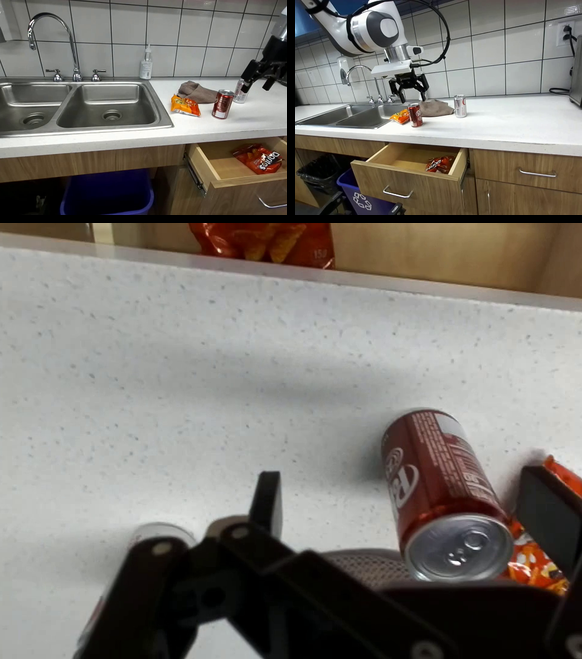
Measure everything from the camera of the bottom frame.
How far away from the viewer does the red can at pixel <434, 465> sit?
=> Approximately 23.6 centimetres.
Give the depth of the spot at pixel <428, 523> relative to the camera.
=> Approximately 21.0 centimetres.
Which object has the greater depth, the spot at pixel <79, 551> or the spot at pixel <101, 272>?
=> The spot at pixel <79, 551>.
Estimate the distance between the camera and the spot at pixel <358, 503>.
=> Approximately 33.9 centimetres.
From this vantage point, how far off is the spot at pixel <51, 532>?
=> Approximately 37.4 centimetres.
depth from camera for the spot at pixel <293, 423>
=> Approximately 30.3 centimetres.
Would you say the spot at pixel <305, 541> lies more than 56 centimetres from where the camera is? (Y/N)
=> N.
